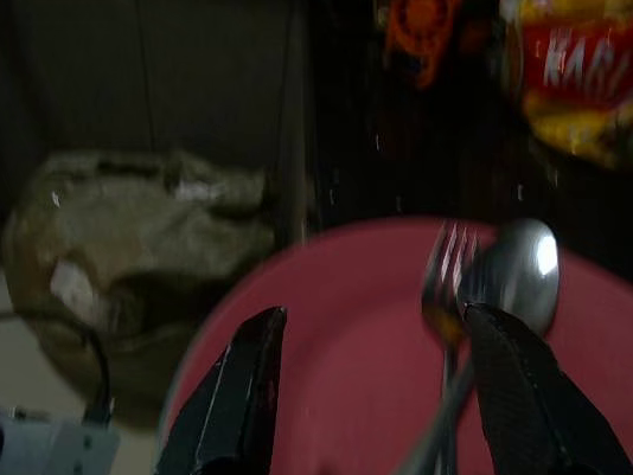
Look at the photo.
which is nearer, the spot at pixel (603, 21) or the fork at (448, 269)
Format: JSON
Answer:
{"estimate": "fork at (448, 269)"}
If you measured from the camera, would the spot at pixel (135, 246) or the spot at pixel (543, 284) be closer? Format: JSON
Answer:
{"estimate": "spot at pixel (543, 284)"}
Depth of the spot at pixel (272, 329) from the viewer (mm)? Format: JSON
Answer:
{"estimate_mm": 96}
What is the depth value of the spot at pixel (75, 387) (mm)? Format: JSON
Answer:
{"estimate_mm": 959}
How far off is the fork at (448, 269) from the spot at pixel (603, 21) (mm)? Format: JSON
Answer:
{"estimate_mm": 268}
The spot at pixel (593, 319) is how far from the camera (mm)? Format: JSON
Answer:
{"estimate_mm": 193}
